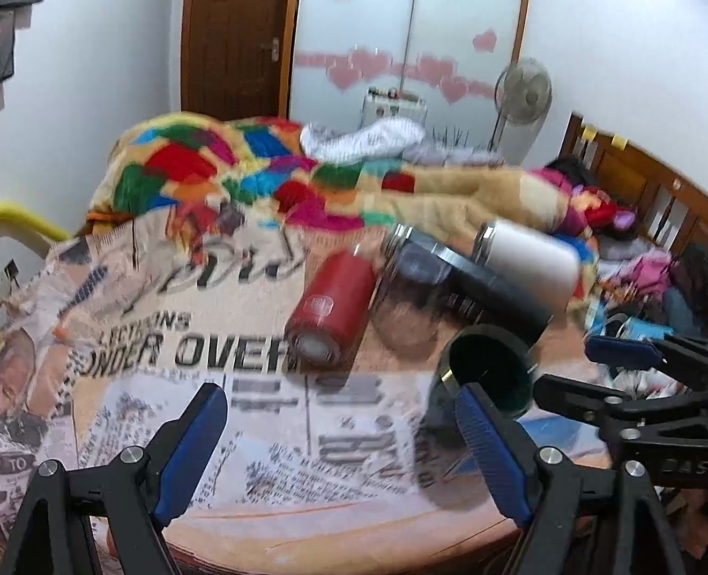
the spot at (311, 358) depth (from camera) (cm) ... 28
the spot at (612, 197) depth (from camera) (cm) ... 99
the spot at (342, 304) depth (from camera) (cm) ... 28
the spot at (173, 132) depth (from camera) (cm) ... 68
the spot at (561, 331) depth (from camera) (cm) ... 36
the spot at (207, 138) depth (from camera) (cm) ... 74
